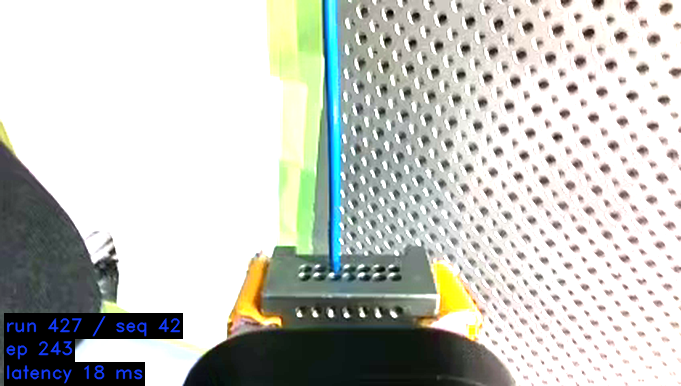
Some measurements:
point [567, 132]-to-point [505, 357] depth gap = 15.0cm
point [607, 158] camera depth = 37.1cm
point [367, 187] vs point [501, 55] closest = point [501, 55]
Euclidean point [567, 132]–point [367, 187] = 17.7cm
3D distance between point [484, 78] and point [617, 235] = 17.3cm
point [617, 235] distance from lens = 40.2cm
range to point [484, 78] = 37.2cm
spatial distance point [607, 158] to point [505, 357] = 24.9cm
